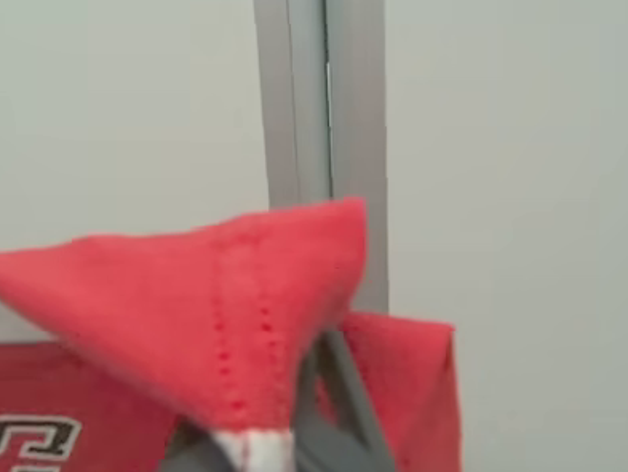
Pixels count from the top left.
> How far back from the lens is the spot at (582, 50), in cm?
about 39.3 cm
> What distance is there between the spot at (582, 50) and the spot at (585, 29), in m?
about 0.010 m
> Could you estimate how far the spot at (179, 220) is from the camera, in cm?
about 47.1 cm
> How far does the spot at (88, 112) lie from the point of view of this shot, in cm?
about 46.4 cm
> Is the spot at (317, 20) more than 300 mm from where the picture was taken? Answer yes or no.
yes
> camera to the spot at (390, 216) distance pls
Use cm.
about 44.2 cm
